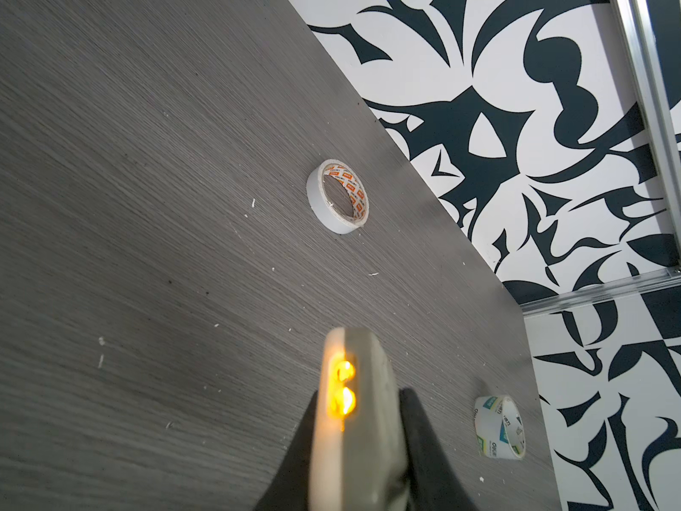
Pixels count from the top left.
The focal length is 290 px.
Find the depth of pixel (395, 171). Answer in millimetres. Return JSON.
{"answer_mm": 560}
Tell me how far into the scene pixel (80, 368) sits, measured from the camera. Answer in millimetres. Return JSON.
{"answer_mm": 183}
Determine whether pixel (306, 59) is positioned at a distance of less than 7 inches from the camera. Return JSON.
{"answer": false}
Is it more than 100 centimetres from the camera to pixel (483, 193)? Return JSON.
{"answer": false}
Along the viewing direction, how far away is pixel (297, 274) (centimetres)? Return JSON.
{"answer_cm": 31.2}
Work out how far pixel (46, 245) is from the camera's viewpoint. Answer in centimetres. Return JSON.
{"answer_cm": 18.8}
